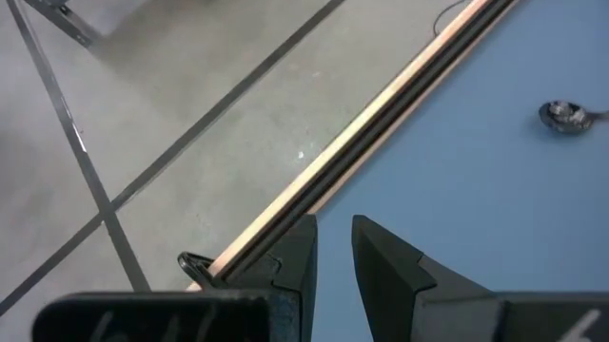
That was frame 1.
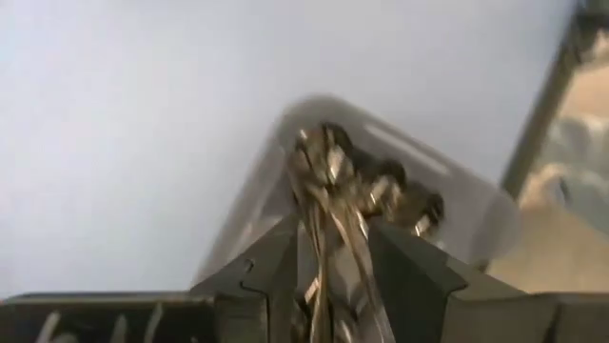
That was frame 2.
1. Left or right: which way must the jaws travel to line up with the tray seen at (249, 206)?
Left
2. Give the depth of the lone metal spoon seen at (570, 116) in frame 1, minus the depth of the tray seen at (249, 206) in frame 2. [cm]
7.0 cm
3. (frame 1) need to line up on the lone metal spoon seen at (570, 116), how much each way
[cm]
Right by 25.5 cm, up by 0.5 cm
